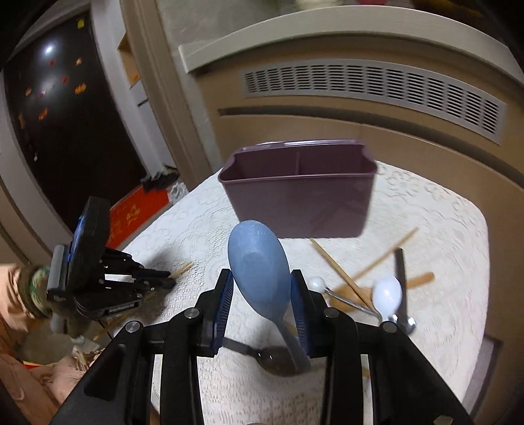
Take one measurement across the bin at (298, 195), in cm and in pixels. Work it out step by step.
Physical span ≈ 13.3 cm
Opposite edges: (297, 141), (298, 238)
Apparent span = √((298 − 297)² + (238 − 141)²) = 97 px
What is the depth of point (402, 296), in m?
0.172
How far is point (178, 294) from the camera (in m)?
0.252
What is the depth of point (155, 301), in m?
0.248
